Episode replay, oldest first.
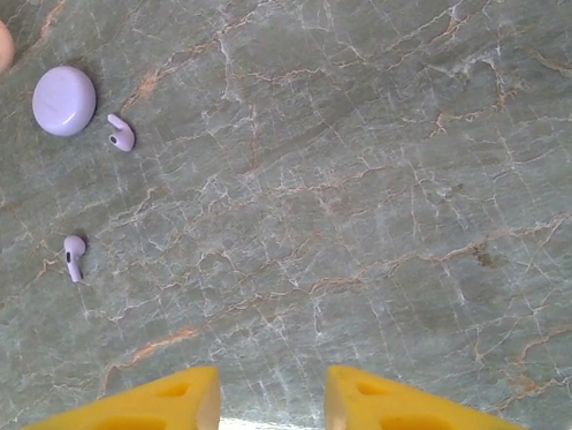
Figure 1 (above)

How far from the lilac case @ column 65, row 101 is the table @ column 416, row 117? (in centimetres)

23.3 centimeters

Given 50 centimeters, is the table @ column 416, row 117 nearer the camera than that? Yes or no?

Yes

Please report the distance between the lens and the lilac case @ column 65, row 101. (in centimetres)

30.6 centimeters

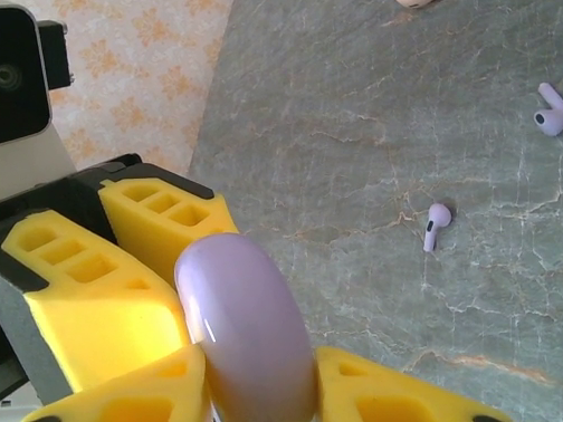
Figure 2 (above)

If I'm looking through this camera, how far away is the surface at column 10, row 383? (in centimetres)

14.7 centimeters

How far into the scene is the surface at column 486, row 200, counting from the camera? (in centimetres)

27.1 centimeters

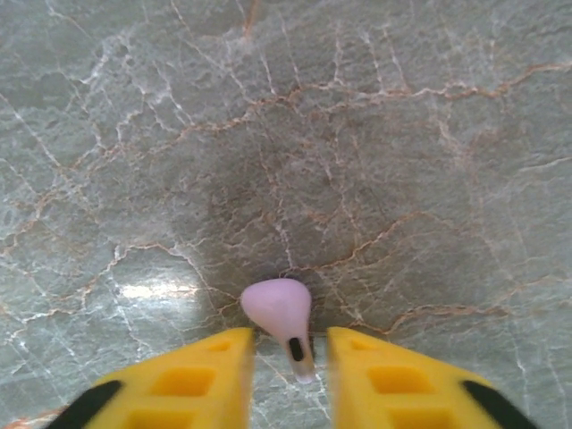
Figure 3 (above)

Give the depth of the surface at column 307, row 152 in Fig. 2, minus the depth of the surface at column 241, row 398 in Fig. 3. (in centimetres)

35.9 centimeters

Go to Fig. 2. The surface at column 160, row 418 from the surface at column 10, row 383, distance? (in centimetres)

11.3 centimeters

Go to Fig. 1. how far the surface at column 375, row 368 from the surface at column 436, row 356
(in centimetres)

3.3 centimeters

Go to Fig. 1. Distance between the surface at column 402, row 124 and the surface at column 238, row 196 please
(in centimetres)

10.5 centimeters

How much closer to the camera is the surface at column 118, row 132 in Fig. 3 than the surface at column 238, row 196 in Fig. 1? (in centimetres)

19.9 centimeters

